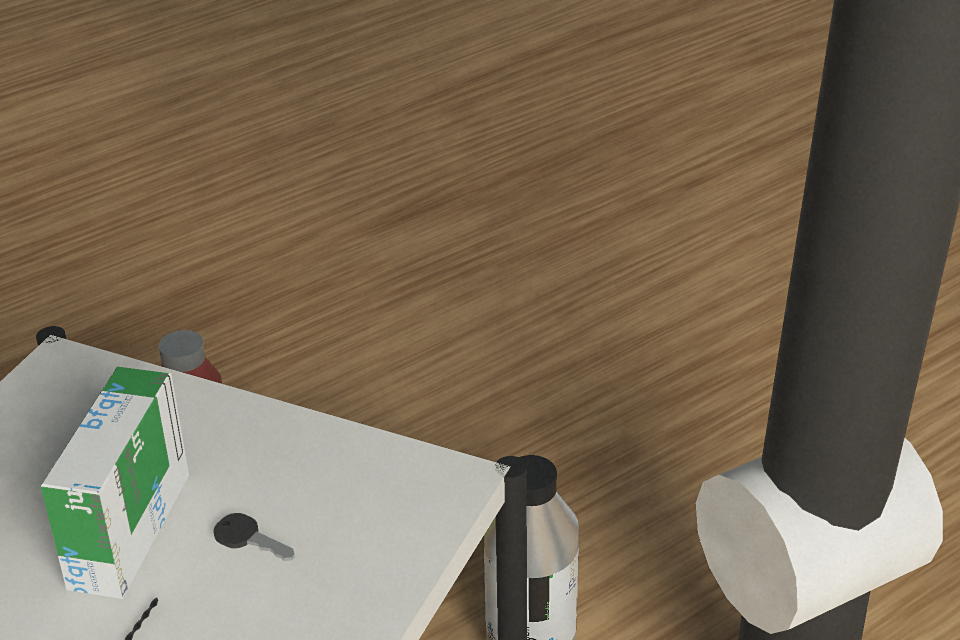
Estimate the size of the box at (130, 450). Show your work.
True span ≈ 10.9 cm
Endpoints: (63, 576), (171, 375)
Apparent span = √((171 - 63)² + (576 - 375)²) = 228 px
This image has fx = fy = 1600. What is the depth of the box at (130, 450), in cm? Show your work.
Distance from the camera = focal length × true span / apparent span = 1600 × 10.9 / 228 = 76.5 cm
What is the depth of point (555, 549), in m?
0.938
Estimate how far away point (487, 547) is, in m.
0.954
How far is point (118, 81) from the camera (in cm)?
162.4
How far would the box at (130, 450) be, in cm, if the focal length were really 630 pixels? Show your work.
Distance from the camera = focal length × true span / apparent span = 630 × 10.9 / 228 = 30.1 cm
